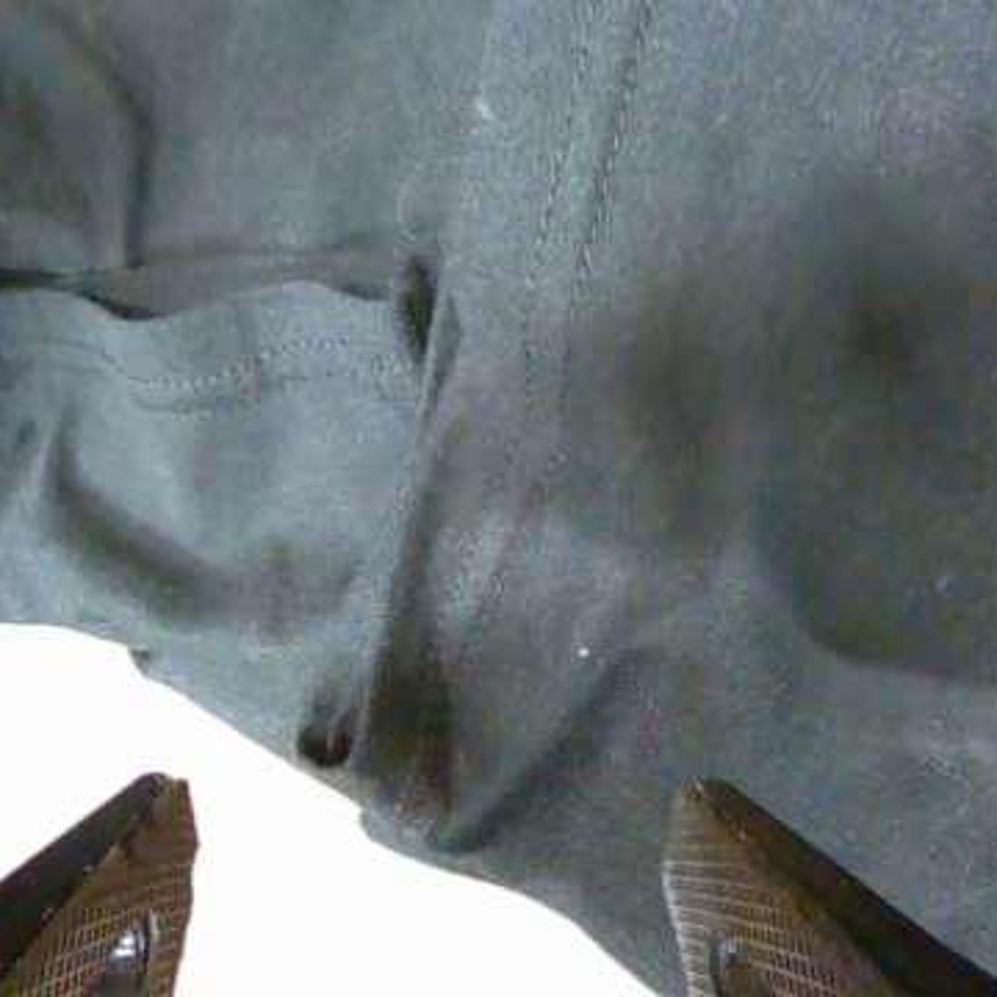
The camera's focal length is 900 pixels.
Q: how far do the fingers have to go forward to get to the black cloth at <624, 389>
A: 58 mm
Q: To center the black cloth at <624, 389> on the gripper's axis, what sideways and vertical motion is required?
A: right by 29 mm; up by 30 mm
